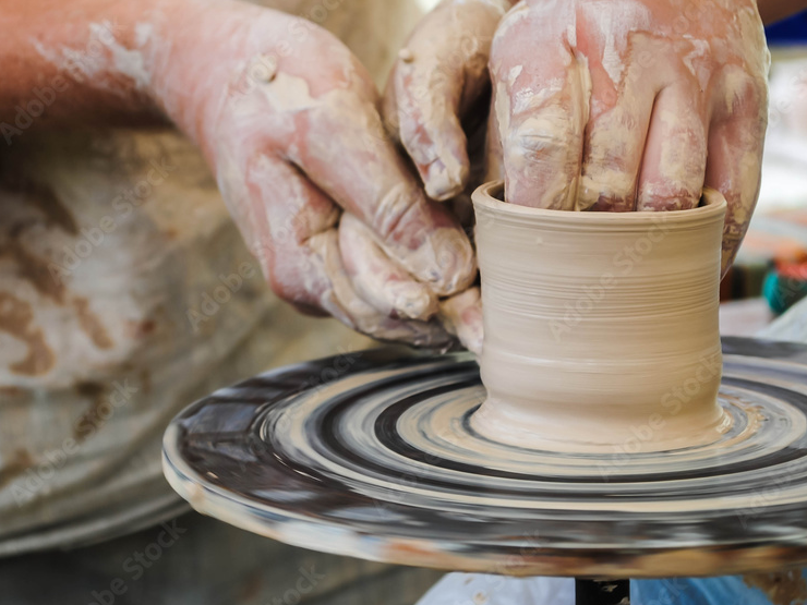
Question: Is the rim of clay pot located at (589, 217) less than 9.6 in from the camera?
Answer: No.

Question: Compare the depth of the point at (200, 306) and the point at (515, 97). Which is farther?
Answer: The point at (200, 306).

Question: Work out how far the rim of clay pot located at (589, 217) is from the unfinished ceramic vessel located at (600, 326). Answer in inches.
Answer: 1.7 in.

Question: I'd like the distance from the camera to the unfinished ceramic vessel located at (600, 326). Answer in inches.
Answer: 22.4 in.

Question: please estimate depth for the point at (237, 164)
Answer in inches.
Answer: 25.6 in.

